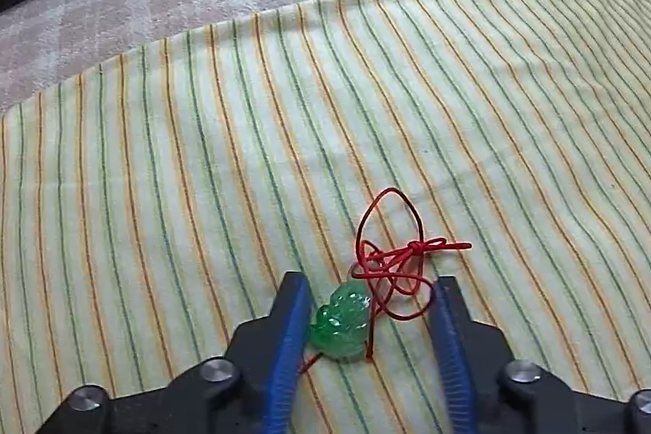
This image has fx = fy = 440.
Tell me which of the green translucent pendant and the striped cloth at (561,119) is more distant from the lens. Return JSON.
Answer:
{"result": "striped cloth"}
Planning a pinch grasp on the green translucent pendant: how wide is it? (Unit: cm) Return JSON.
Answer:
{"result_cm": 1.4}
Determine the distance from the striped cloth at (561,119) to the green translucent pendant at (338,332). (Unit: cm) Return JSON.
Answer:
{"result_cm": 12.0}
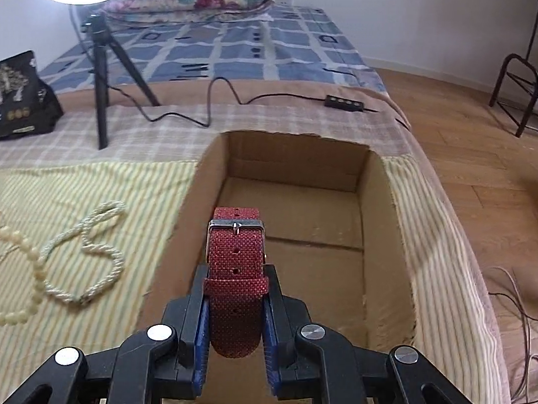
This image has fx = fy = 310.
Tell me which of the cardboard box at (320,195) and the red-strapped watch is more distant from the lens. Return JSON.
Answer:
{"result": "cardboard box"}
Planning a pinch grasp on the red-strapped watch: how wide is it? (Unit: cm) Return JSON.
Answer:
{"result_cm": 2.1}
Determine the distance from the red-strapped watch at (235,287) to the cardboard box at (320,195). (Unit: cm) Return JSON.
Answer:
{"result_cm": 25.2}
